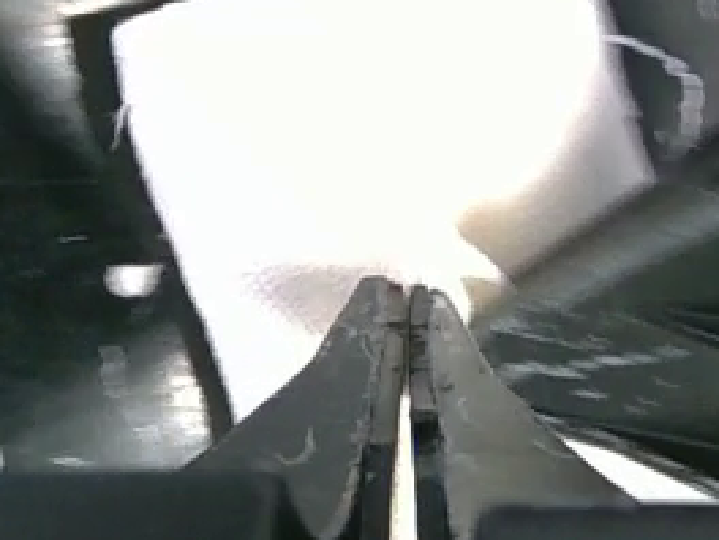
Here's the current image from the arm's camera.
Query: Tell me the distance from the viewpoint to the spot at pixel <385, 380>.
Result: approximately 0.109 meters
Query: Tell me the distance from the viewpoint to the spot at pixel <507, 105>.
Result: approximately 0.165 meters
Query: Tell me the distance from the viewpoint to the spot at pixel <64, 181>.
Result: approximately 0.155 meters
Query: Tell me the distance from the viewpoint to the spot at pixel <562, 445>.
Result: approximately 0.091 meters
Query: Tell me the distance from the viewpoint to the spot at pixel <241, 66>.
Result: approximately 0.156 meters
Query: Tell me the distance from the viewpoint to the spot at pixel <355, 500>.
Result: approximately 0.078 meters
